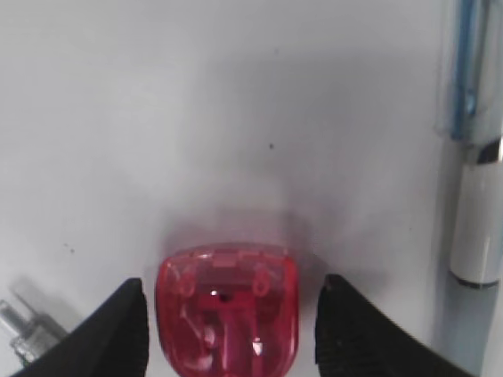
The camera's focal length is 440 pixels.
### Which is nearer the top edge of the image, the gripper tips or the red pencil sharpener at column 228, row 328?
The gripper tips

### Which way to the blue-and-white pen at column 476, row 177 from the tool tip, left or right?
Right

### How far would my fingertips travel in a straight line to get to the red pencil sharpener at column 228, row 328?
0.013 metres

